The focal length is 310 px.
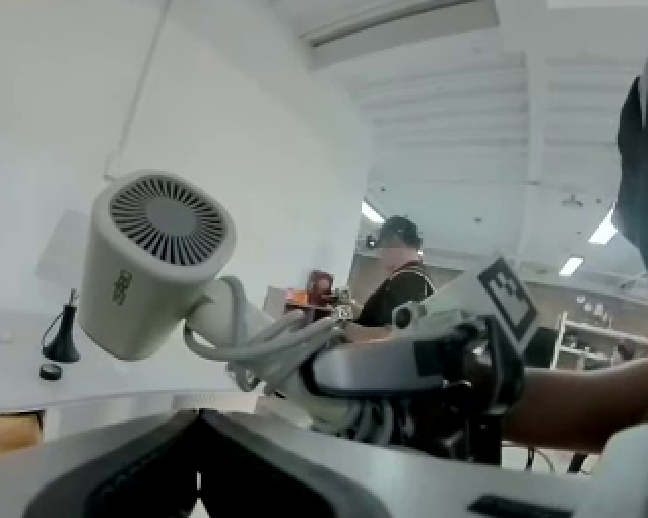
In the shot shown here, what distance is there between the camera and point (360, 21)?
1706 millimetres

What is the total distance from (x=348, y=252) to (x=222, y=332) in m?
2.427

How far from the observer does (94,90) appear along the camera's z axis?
2.615 feet

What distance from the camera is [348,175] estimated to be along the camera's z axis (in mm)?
2455

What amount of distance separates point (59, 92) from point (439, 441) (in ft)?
4.124

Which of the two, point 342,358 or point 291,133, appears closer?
point 342,358

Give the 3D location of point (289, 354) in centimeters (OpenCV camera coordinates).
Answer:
(-1.6, 4.9, 15.6)

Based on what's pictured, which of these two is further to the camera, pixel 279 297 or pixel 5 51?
pixel 279 297

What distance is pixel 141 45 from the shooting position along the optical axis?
926mm

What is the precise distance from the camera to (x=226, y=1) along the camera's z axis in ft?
4.179

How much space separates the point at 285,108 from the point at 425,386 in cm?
183.2

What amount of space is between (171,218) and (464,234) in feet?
19.856

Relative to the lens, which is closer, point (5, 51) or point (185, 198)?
point (185, 198)

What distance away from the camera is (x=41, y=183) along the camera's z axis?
2.241 feet

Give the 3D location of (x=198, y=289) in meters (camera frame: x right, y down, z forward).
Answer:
(-0.055, 0.014, 0.128)

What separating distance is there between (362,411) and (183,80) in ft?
4.641

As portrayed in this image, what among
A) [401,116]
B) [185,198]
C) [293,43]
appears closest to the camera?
[185,198]

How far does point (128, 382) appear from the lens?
569 millimetres

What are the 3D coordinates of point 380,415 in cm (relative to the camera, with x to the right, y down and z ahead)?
(3.7, 8.9, 17.6)

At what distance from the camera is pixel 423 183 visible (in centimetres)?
396.6

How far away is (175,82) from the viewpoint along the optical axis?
1087 millimetres

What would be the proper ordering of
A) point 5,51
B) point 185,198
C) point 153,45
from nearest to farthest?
point 185,198 → point 5,51 → point 153,45
